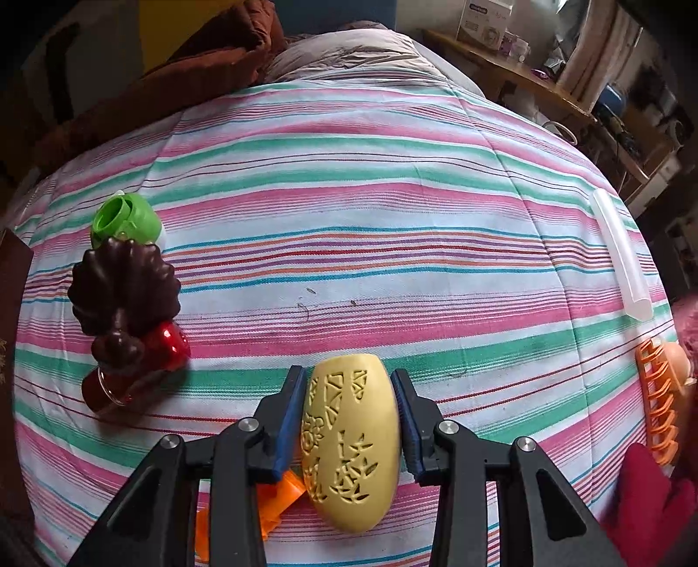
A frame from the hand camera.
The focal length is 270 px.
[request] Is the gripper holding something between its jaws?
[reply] Yes, it is.
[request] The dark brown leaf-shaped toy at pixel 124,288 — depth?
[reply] 9.8 cm
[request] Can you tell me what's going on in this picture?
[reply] A black two-jawed gripper holds an oval object with carved patterns above a striped cloth on a bed, with several small colourful items lying around.
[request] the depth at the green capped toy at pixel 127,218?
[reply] 12.6 cm
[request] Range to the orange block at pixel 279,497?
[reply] 9.2 cm
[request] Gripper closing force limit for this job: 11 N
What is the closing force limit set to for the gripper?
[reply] 11 N
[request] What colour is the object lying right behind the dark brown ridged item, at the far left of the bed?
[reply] Bright green
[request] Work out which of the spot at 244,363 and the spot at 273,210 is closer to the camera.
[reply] the spot at 244,363
